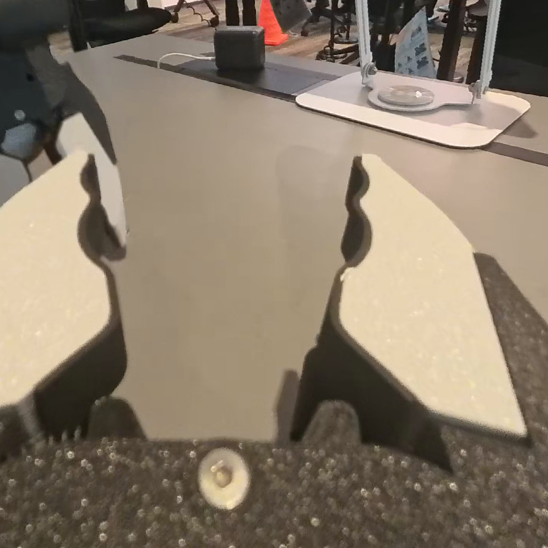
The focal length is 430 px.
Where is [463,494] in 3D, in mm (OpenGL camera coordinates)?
(21, -23, -57)

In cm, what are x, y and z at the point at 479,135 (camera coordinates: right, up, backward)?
(19.9, 14.1, -42.1)

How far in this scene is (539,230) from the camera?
1.041 feet

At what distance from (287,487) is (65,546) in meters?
0.02

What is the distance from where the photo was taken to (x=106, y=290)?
7.7 cm

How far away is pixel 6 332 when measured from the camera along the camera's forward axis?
69 millimetres

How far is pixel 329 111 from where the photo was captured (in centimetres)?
47.4

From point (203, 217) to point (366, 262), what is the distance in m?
0.26

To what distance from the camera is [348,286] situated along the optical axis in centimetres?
8.4

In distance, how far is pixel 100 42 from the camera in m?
2.33

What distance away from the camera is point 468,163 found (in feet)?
1.27

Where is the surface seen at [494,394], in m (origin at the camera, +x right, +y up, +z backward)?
(0.031, -0.016, -0.071)

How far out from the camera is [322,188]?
36.1cm

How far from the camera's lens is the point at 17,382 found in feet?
0.21
